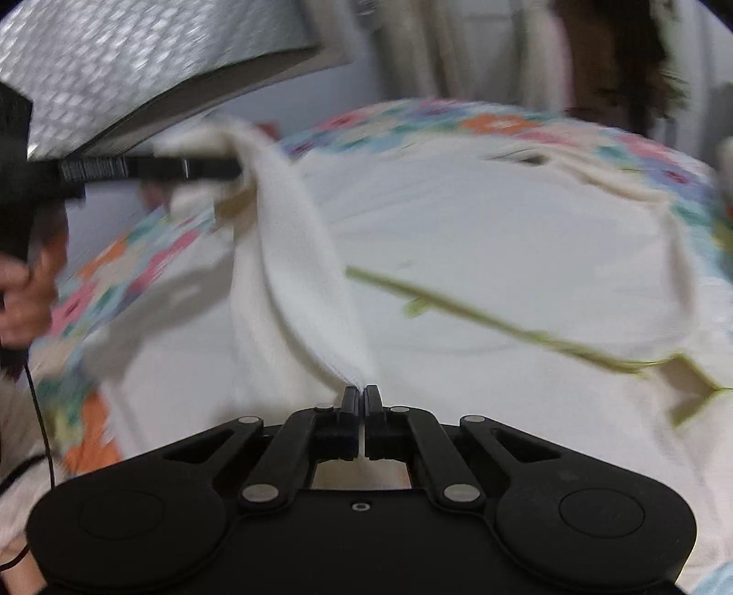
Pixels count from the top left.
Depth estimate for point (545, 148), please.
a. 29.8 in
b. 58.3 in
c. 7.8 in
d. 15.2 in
d

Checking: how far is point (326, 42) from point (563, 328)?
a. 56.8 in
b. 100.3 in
a

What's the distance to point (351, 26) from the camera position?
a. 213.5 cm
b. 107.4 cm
b

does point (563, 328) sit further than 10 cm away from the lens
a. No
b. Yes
b

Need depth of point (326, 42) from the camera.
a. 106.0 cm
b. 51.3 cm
a

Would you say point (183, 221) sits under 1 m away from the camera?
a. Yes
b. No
a

